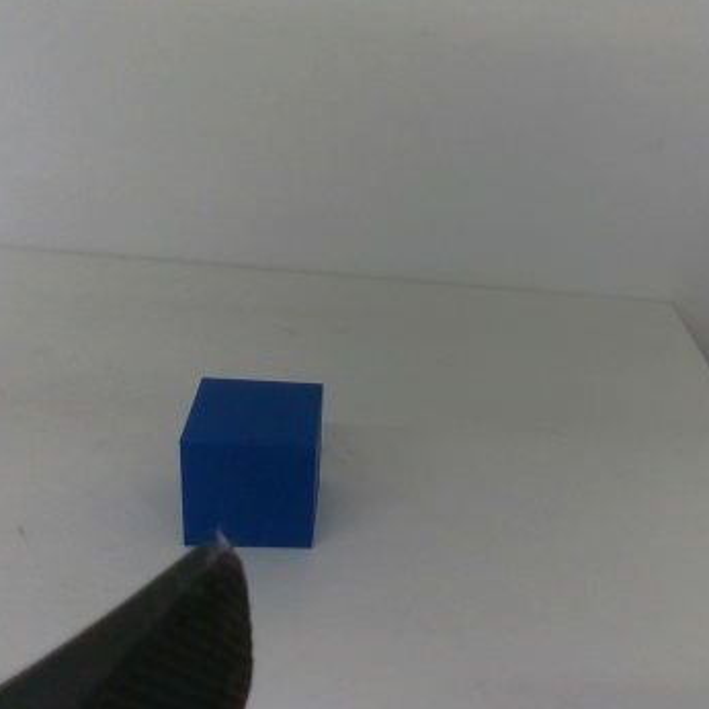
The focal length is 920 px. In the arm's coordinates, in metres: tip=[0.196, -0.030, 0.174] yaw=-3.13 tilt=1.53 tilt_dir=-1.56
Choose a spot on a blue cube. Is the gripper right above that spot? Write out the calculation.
Blue cube: at (251, 439)
Where the gripper would land: below the image
Gap right in the image ≈ -0.089 m
Gap up in the image ≈ 0.225 m
Image right, in the arm's axes = (cos(yaw), sin(yaw)) = (cos(-3.13), sin(-3.13)) = (-1.000, -0.012)
Image up, in the arm's axes = (-sin(yaw), cos(yaw)) = (0.012, -1.000)
Move = gap right · image right + gap up · image up = -0.089 · (-1.000, -0.012) + 0.225 · (0.012, -1.000) = (0.092, -0.224) m
New position = tip + move = (0.196, -0.030) + (0.092, -0.224) = (0.288, -0.254) m
Distance to move = √(0.092² + (-0.224)²) = 0.242 m
Lined up (within 0.02 m)? 0.242 ≥ 0.02, so no
